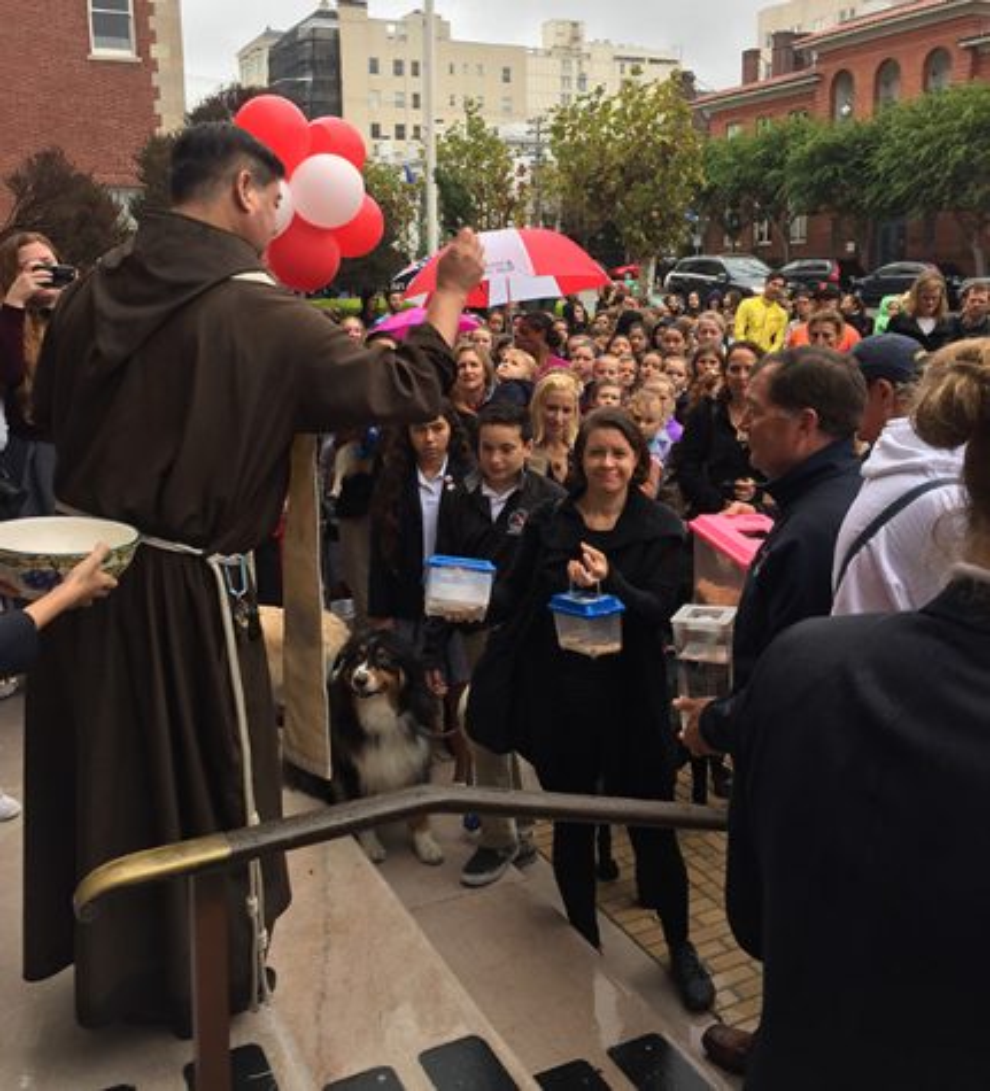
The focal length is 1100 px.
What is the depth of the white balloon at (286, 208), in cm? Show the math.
Edges: (287, 182), (279, 236)
True span: about 18.7 cm
Apparent span = sqrt((287 - 279)^2 + (236 - 182)^2) = 55 px
Distance from the camera = focal length * true span / apparent span = 1100 * 18.7 / 55 = 374.0 cm
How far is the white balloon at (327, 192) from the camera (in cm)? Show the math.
Edges: (291, 192), (365, 192)
True span: about 26.0 cm
Apparent span = 365 - 291 = 74 px
Distance from the camera = focal length * true span / apparent span = 1100 * 26.0 / 74 = 386.5 cm
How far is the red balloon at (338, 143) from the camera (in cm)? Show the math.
Edges: (309, 131), (367, 151)
True span: about 23.8 cm
Apparent span = sqrt((367 - 309)^2 + (151 - 131)^2) = 61 px
Distance from the camera = focal length * true span / apparent span = 1100 * 23.8 / 61 = 429.2 cm
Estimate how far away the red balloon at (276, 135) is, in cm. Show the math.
Edges: (248, 99), (306, 157)
True span: about 30.0 cm
Apparent span = sqrt((306 - 248)^2 + (157 - 99)^2) = 82 px
Distance from the camera = focal length * true span / apparent span = 1100 * 30.0 / 82 = 402.4 cm
